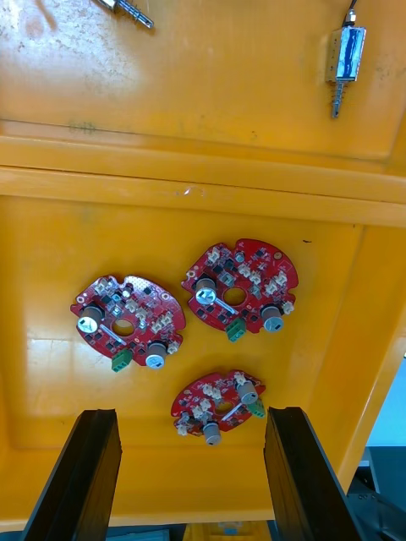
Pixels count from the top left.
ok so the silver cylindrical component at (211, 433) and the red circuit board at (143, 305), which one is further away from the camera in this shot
the silver cylindrical component
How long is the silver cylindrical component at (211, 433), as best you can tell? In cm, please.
2.3 cm
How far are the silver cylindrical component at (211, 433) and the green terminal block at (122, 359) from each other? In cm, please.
12.3 cm
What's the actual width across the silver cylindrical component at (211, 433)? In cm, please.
1.5 cm
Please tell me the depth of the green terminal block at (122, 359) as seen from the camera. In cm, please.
28.5 cm
